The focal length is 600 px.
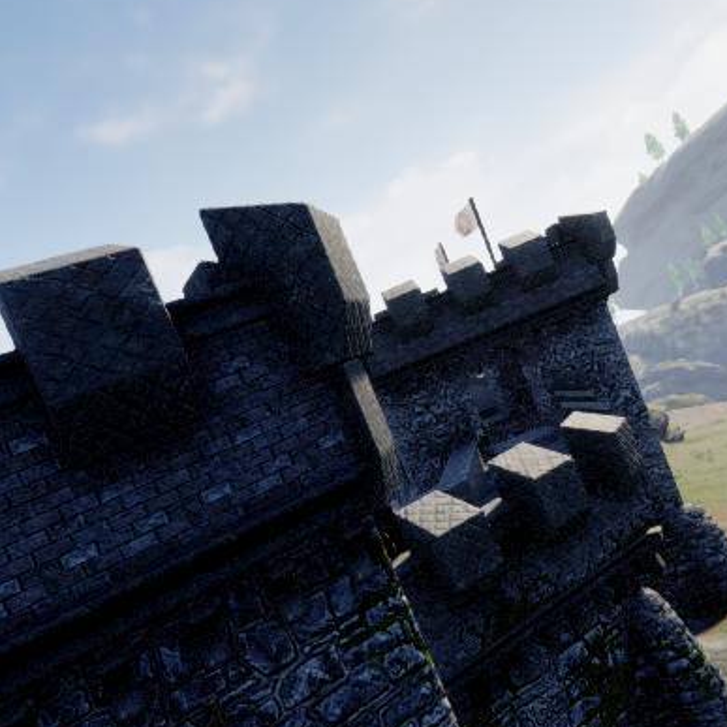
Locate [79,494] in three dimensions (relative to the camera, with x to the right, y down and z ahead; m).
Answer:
(-2.78, 1.29, 5.53)

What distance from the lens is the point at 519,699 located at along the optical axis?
1424 centimetres

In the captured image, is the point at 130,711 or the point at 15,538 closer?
the point at 15,538

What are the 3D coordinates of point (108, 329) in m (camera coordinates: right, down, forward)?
(-2.42, -0.31, 5.50)

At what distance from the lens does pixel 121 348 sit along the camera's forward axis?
18.1 ft

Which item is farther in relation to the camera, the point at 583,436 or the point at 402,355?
the point at 402,355

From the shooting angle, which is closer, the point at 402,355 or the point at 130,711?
the point at 130,711

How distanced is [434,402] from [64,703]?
20.9 meters

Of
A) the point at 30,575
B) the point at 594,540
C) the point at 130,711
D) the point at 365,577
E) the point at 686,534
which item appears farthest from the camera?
the point at 686,534

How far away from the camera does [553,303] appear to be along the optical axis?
2506 cm

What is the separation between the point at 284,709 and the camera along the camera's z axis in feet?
21.3

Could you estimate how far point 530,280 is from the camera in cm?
2471

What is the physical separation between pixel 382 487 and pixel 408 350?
18024 mm

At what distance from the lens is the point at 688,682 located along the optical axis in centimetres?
1586

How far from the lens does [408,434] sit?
2538cm

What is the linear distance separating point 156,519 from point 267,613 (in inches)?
72.3

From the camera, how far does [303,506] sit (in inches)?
260

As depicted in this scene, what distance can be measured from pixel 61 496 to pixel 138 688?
2166 millimetres

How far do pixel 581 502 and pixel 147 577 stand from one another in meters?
11.7

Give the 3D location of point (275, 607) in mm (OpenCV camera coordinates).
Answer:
(-1031, 2856, 6698)

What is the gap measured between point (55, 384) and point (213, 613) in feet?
9.42

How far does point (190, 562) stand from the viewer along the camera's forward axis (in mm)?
5874

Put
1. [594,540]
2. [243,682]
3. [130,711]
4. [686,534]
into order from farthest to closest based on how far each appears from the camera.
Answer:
[686,534], [594,540], [243,682], [130,711]
